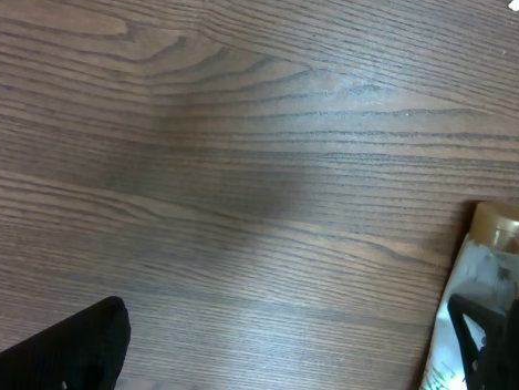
Is the gold cap seen at (505, 228) located at the right of the gripper, in this picture? Answer yes or no. Answer: Yes
From this vantage point, how far off is the gold cap seen at (505, 228)? In cm, please. Tell me briefly. Answer: The gold cap seen at (505, 228) lies at roughly 27.8 centimetres from the camera.
